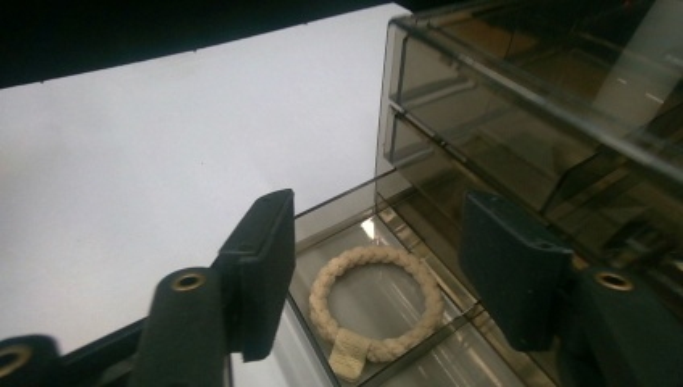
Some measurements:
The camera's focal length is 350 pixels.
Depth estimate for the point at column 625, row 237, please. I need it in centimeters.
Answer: About 8.8cm
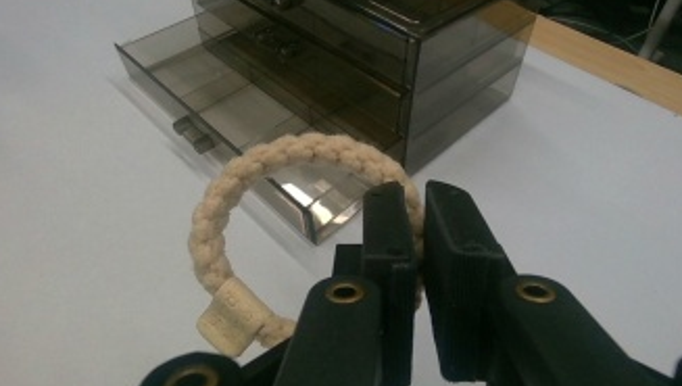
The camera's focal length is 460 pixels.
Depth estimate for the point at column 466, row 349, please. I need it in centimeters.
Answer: About 7.5cm
